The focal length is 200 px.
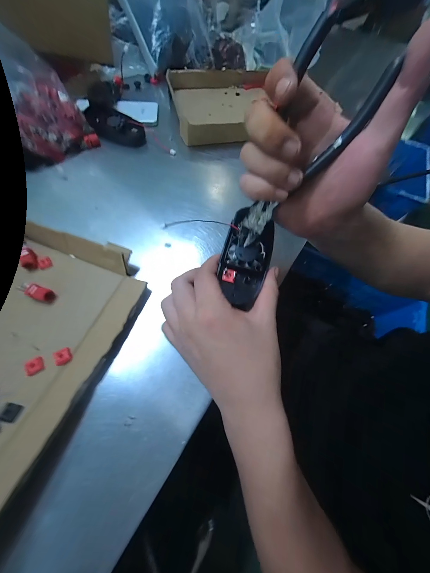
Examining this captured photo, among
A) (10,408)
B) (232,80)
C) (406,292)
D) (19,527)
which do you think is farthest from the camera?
(232,80)

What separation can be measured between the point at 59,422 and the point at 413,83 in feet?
1.15

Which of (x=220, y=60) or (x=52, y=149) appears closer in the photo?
(x=52, y=149)

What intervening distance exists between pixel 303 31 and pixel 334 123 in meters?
0.68

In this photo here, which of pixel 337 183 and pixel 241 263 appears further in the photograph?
pixel 241 263

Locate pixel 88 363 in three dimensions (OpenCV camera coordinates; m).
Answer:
(-0.123, 0.075, 0.194)

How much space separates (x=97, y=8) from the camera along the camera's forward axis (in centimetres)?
42.4

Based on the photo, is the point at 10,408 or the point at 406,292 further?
the point at 406,292

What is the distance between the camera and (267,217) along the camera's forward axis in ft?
0.61

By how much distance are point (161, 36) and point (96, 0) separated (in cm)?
13.5

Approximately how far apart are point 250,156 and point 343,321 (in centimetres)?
104.4

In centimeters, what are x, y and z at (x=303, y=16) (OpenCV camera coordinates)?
(22.3, -67.9, 50.0)

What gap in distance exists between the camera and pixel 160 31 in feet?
1.46

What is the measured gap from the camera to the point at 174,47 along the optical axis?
0.46m

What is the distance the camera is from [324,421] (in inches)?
12.66

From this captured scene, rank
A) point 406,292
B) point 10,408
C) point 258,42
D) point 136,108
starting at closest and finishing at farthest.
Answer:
point 10,408
point 406,292
point 136,108
point 258,42

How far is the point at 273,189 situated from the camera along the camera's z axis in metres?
0.16

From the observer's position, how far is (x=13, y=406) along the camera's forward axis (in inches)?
6.95

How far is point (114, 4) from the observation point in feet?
1.74

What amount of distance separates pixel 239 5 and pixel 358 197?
1067mm

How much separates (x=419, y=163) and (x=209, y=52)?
6.161 feet

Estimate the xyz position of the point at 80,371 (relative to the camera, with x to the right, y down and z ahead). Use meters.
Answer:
(-0.129, 0.081, 0.191)

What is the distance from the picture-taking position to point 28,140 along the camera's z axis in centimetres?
30.0
